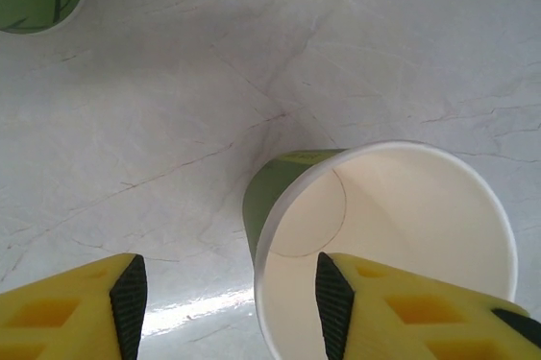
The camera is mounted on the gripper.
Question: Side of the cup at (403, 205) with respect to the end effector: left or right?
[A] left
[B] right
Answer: B

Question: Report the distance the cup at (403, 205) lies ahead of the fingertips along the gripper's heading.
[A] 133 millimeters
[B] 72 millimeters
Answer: B

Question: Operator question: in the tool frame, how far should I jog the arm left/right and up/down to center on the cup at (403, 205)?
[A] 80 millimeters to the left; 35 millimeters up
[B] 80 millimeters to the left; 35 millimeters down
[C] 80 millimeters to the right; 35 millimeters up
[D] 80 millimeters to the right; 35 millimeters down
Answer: D

